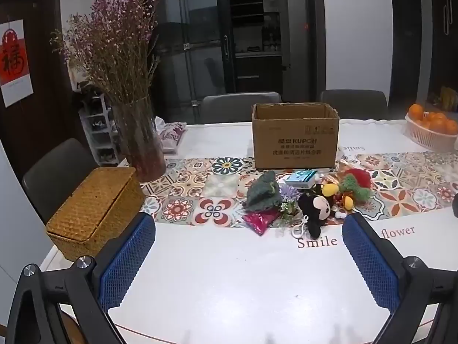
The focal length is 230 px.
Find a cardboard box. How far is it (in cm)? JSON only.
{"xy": [293, 136], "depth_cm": 58.8}
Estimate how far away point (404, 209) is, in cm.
44.4
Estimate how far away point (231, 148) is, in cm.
78.3
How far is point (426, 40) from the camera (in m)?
2.048
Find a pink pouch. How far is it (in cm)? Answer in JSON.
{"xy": [258, 221], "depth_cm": 45.4}
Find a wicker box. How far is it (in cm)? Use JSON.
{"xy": [106, 201], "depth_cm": 41.6}
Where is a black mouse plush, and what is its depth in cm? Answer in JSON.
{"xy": [313, 206], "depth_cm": 42.7}
